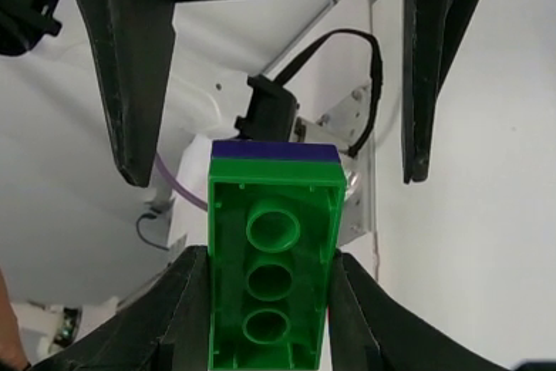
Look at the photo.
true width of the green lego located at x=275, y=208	2.9 centimetres
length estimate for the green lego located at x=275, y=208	6.0 centimetres
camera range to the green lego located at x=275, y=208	12.8 centimetres
